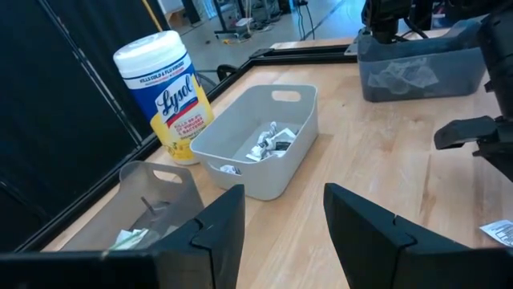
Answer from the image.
[INFO] the grey bin near (221, 145) distance along gripper axis: 31.5 cm
[INFO] left or right the grey bin near (221, 145): left
